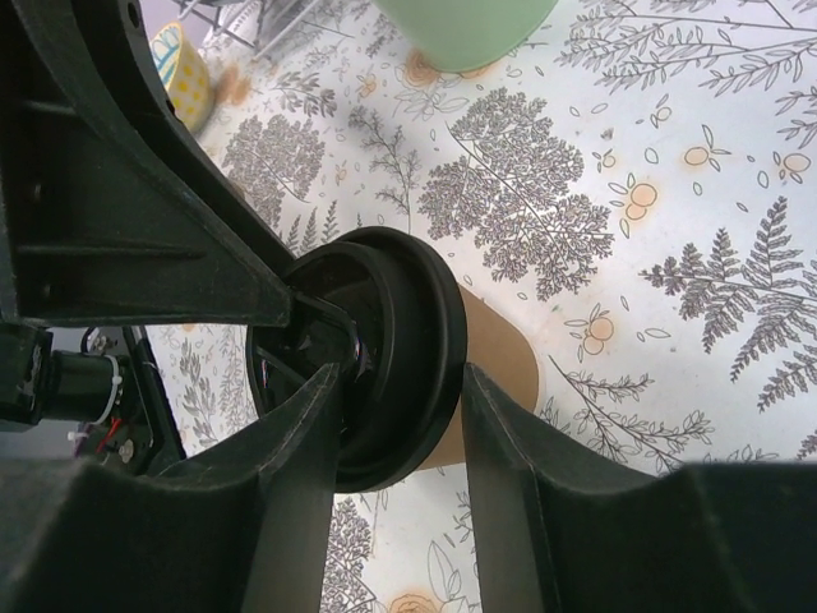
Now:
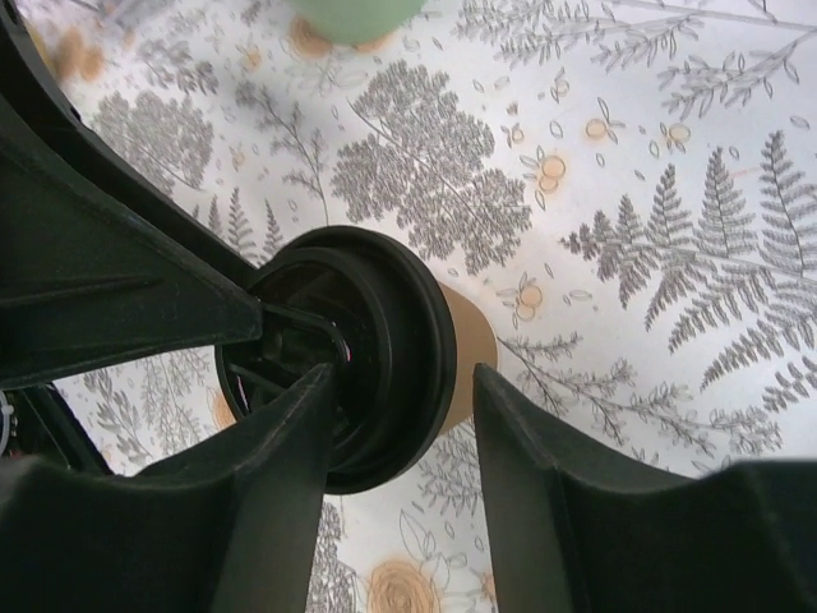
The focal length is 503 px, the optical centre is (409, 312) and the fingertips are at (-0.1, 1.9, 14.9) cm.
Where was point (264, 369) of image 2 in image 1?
[290, 358]
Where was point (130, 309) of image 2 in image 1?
[174, 278]
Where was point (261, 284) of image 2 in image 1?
[296, 273]
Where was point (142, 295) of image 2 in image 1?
[185, 266]
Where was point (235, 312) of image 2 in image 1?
[266, 296]
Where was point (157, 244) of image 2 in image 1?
[204, 220]
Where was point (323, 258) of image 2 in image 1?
[352, 252]
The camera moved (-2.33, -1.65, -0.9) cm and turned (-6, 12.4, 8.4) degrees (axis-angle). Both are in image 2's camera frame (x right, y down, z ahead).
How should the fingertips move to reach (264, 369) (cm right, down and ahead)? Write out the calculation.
Match in image 1: (290, 358)
Lens distortion: small
With the camera's turn undone = (290, 358) rotated by (6, -12.4, -8.4) degrees = (173, 333)
Parallax in x = 173 - 264 = -91 px
Pixels from centre = 173 - 409 = -236 px
Depth = (focal length × move right - pixels from centre × move ahead) / parallax = (503 × (-2.33) - (-236) × (-0.9)) / (-91) = (-1171.99 - 212.4) / (-91) = -1384.39 / (-91) = 15.2 cm
Right of the camera = (x - centre x) × depth / focal length = (264 - 409) × 15.2 / 503 = -4.4 cm
Down from the camera = (y - centre y) × depth / focal length = (369 - 312) × 15.2 / 503 = 1.7 cm
From the fingertips = (right, down, depth) - fingertips = (-4.4, 1.7, 15.2) - (-0.1, 1.9, 14.9) = (-4.3, -0.2, 0.3) cm
Would closing now pinch that exact spot? maybe
